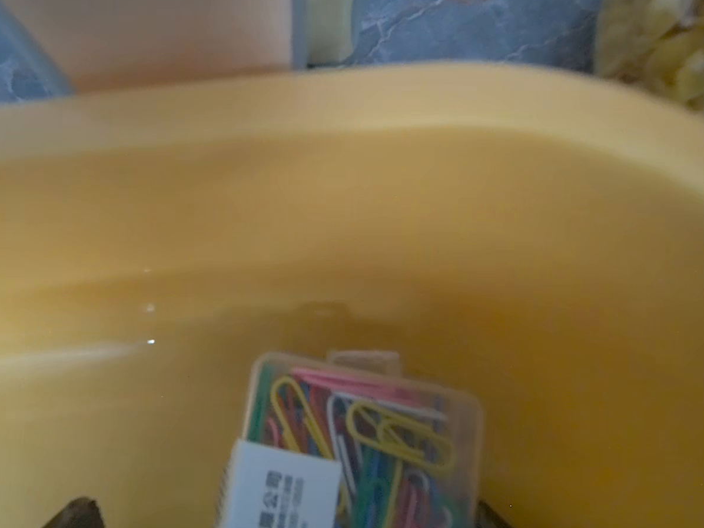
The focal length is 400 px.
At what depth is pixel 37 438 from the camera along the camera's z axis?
3.40 inches

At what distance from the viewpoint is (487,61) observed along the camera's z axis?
14.1 centimetres

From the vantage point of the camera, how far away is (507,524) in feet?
0.28

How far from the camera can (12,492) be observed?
8.3cm

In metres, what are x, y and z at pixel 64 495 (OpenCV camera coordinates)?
(-0.072, 0.055, 0.085)

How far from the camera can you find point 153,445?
0.298ft

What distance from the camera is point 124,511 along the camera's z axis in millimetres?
86

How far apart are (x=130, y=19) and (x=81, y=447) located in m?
0.09

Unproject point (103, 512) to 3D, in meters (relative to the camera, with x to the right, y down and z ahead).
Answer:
(-0.062, 0.058, 0.085)

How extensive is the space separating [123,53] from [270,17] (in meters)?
0.02

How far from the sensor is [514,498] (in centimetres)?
9.6

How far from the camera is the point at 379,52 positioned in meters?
0.14

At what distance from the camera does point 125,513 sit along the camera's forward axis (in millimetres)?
86

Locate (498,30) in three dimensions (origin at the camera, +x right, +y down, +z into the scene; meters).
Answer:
(0.045, -0.070, 0.144)
